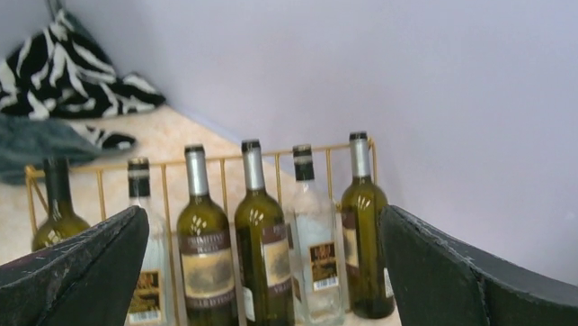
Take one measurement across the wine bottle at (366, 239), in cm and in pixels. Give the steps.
Physical span ≈ 29.3 cm
Opposite edges: (358, 131), (372, 318)
Apparent span = sqrt((372 - 358)^2 + (318 - 131)^2) = 188 px
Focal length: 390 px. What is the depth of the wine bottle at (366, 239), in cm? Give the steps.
Distance from the camera = focal length * physical span / apparent span = 390 * 29.3 / 188 = 60.8 cm
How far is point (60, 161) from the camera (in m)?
0.491
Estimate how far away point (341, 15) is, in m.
0.585
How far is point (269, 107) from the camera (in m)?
0.772
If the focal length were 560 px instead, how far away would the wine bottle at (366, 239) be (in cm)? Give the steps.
Distance from the camera = focal length * physical span / apparent span = 560 * 29.3 / 188 = 87.3 cm
